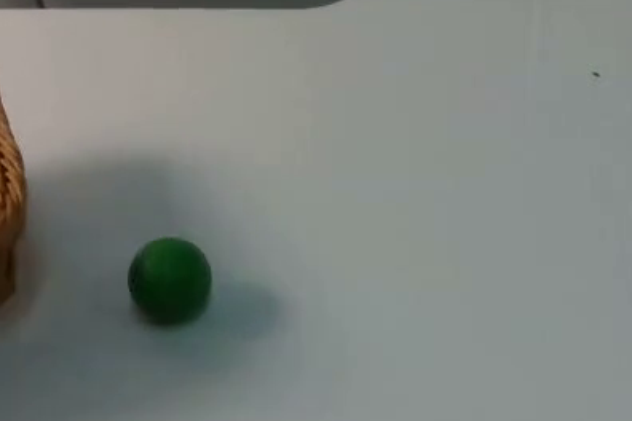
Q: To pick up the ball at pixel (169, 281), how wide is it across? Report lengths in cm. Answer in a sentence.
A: The ball at pixel (169, 281) has a width of 4.3 centimetres.
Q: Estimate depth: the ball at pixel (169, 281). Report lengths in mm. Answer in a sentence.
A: The z-distance from the camera to the ball at pixel (169, 281) is 506 millimetres.
